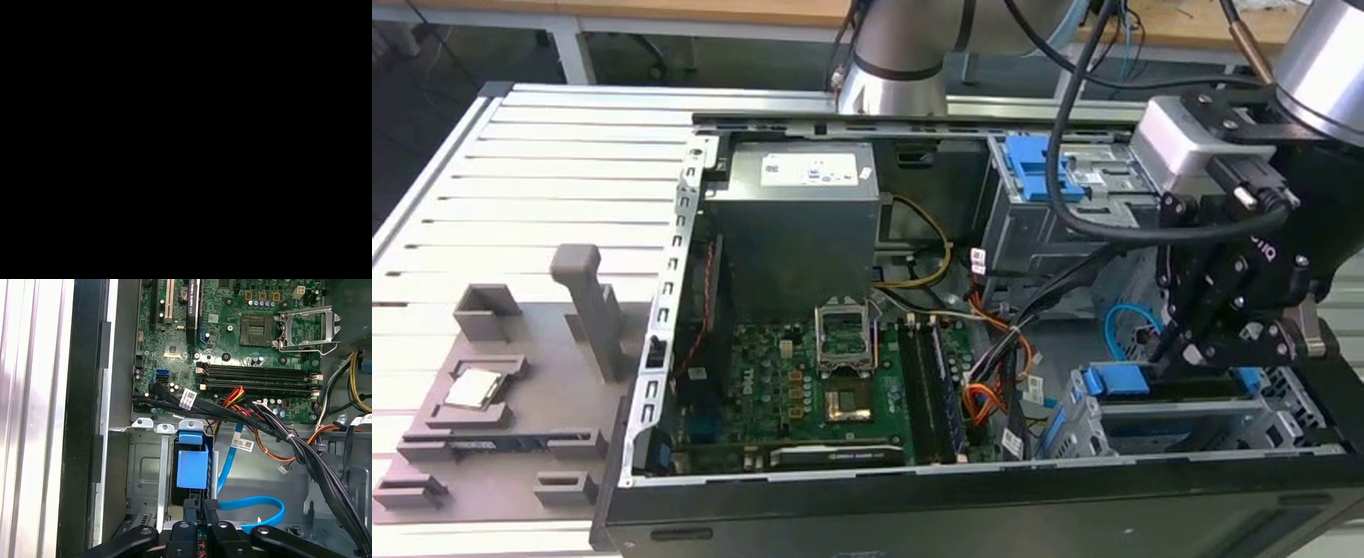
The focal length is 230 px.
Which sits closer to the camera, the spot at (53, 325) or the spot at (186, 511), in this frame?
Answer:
the spot at (186, 511)
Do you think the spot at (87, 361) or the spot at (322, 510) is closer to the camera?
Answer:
the spot at (87, 361)
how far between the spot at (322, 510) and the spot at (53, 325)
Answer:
42.5 cm
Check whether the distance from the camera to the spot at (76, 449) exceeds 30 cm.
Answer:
no
